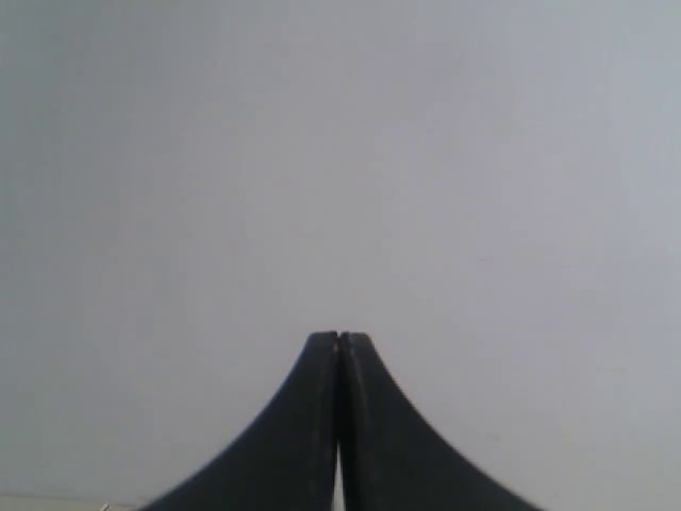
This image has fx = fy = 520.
- Say the depth of the point at (148,251).
- Somewhere near 67.3cm.
- How much distance lies between the point at (355,92) and the point at (251,333), point to point?
- That's roughly 33.1cm.
- How far is the point at (583,316) from me, looking through this camera?
- About 64.5cm from the camera.
- What is the distance between the point at (148,251) and the point at (67,385), measured point to point?
- Looks like 21.5cm.
- What's the distance from my viewpoint to the point at (355,92)?
- Looks like 63.1cm.
